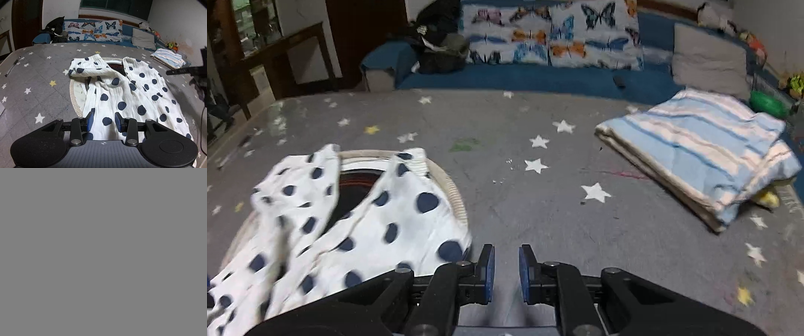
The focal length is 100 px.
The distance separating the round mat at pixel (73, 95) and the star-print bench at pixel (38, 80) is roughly 12.2 cm.
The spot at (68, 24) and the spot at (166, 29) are 210.3 cm apart.
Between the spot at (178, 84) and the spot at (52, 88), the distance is 47.1 cm.
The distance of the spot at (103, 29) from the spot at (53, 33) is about 85.1 cm.
